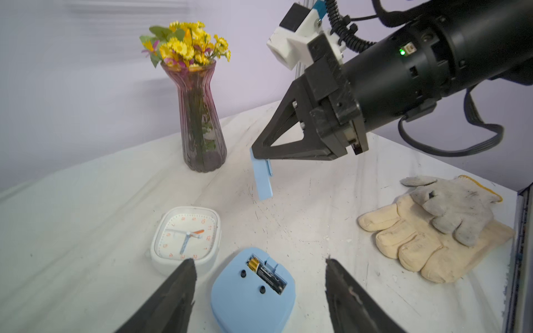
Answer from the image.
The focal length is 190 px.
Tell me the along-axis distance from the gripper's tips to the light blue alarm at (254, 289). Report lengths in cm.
The along-axis distance from the fingertips to the light blue alarm at (254, 289) works out to 7.5 cm.
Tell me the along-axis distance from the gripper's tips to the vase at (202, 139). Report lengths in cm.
The along-axis distance from the fingertips to the vase works out to 31.3 cm.
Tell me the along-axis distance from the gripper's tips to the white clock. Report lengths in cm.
The along-axis distance from the fingertips to the white clock works out to 14.1 cm.
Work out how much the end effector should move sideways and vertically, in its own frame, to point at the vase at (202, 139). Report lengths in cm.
To center the vase at (202, 139) on the tool axis, the gripper moves 12.6 cm to the left and 4.7 cm down.
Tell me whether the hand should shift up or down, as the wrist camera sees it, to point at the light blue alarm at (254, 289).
Going by the hand-eye camera, the hand must shift toward the light blue alarm at (254, 289) down.
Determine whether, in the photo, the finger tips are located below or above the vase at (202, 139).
The finger tips appear below the vase at (202, 139) in the photo.
